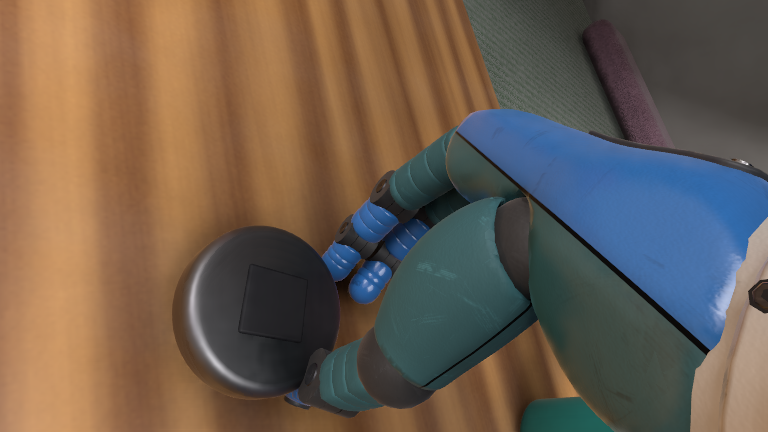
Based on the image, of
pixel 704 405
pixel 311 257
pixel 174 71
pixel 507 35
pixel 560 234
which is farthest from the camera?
pixel 507 35

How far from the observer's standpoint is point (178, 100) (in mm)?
175

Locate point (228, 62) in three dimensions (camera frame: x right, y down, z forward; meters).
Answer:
(-0.073, -0.072, 0.199)

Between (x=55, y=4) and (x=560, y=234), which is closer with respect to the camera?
(x=560, y=234)

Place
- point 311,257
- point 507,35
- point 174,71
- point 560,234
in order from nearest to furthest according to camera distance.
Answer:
point 560,234
point 311,257
point 174,71
point 507,35

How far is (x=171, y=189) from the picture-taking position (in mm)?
160

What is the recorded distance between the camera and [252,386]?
0.124m

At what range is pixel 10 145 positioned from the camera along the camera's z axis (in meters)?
0.131

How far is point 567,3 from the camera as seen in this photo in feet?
4.996

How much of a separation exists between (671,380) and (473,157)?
2.73 inches

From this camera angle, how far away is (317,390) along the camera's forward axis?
125 mm

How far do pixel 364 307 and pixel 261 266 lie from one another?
0.078 m

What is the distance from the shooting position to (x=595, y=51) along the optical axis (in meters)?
1.412

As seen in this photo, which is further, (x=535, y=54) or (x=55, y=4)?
(x=535, y=54)

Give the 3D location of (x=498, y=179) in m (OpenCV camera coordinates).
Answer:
(0.026, -0.008, 0.098)

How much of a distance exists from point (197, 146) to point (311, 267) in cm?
7.2

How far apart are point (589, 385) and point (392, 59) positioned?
0.887 feet

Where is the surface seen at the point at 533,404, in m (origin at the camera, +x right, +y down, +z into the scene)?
(0.091, 0.115, 0.259)

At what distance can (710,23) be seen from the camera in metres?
1.834

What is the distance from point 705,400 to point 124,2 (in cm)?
21.8

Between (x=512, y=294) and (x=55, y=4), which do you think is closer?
(x=512, y=294)

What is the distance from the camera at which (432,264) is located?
90mm

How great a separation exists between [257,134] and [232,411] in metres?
0.116
